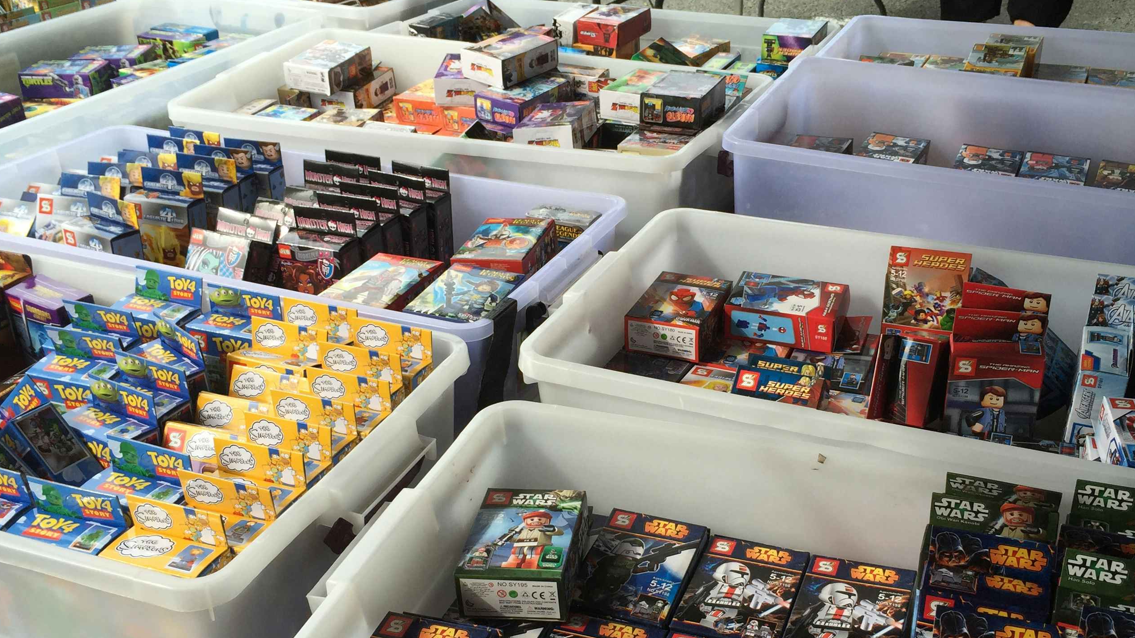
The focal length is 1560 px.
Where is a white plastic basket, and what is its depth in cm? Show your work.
Pixel: (459, 152)
Edges: (169, 103), (726, 182)
Span in pixels = √((726 − 169)² + (182 − 103)²) = 563 px
True span ≈ 53.7 cm
Distance = focal length × true span ÷ span in pixels = 1560 × 53.7 ÷ 563 = 148.8 cm
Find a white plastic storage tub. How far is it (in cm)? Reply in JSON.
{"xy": [469, 219], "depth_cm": 147.4}
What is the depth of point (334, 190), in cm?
138.5
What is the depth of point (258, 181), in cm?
143.9
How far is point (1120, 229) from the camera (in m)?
1.306
